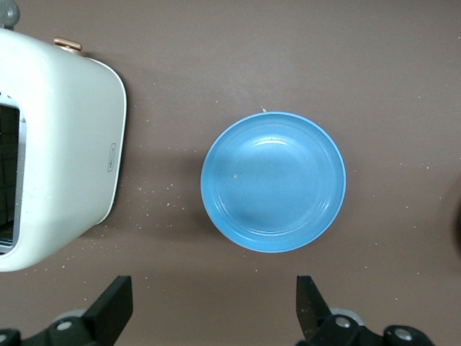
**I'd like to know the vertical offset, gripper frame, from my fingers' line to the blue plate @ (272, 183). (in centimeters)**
up 3.1 cm

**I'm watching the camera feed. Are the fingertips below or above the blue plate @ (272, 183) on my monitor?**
below

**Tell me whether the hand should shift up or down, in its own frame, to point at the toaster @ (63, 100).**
up

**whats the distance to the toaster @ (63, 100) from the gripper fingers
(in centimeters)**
about 20.5 cm

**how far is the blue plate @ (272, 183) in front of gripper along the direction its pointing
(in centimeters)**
about 24.1 cm

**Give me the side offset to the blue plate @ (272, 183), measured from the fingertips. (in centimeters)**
right 6.6 cm

